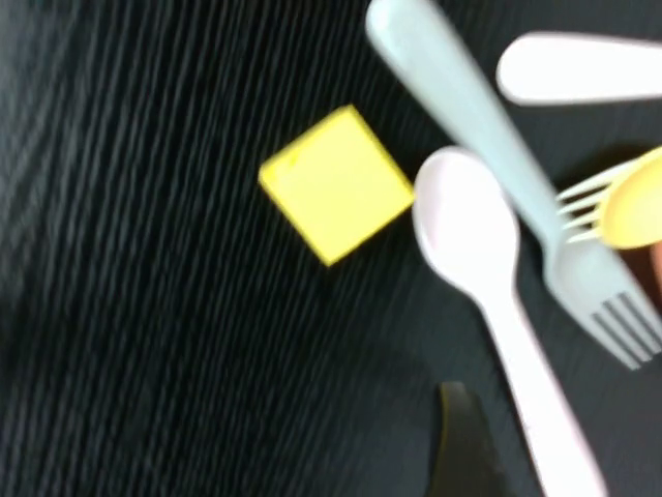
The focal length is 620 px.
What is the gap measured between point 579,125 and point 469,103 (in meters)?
0.04

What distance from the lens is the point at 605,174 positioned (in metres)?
0.25

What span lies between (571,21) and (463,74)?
4.4cm

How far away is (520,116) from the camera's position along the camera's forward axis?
242 mm

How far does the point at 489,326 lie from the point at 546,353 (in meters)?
0.03

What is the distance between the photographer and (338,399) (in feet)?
0.85

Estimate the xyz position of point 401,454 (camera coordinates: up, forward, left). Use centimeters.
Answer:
(-8.5, 26.8, -3.4)

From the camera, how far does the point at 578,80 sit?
0.24 metres

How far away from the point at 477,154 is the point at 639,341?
110 millimetres

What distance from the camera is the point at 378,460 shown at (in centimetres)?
26.8

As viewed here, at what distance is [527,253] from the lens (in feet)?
0.84

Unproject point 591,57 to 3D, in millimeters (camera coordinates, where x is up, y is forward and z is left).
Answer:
(76, 241, -103)

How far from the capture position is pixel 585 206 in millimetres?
253

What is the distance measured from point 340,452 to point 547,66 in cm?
17.6

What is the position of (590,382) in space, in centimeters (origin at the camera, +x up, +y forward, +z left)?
(-5.5, 27.0, -11.5)

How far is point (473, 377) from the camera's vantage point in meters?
0.26

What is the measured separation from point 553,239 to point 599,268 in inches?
0.95

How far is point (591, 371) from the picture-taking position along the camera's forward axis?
269mm
